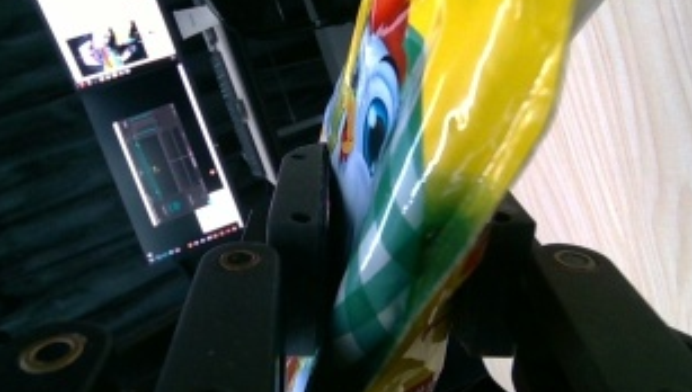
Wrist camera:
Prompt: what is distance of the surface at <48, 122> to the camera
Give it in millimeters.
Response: 2069 millimeters.

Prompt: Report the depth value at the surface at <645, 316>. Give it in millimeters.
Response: The surface at <645, 316> sits about 64 millimeters away.

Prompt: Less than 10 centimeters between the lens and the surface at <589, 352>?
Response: yep

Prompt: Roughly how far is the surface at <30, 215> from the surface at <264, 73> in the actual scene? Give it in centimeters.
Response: That's roughly 121.3 centimeters.

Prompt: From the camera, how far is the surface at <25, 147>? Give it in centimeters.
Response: 207.4 centimeters from the camera.

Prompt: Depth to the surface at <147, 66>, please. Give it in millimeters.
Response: 1697 millimeters, roughly.

